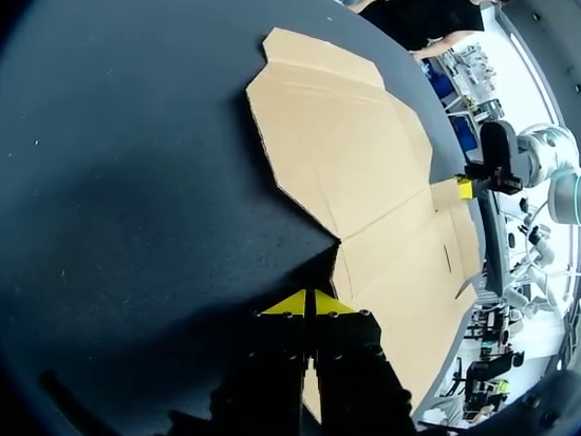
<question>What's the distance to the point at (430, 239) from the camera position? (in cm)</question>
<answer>About 21.4 cm.</answer>
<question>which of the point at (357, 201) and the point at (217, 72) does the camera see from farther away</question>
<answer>The point at (357, 201).</answer>
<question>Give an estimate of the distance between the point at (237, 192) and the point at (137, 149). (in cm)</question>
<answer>About 5.5 cm.</answer>
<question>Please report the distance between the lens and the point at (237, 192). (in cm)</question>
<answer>About 10.8 cm.</answer>
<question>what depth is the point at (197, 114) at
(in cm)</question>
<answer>About 10.3 cm.</answer>
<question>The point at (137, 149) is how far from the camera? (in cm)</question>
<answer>About 8.3 cm.</answer>
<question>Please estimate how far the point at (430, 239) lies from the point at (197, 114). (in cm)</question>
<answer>About 24.8 cm.</answer>
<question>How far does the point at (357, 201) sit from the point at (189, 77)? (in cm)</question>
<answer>About 13.8 cm.</answer>
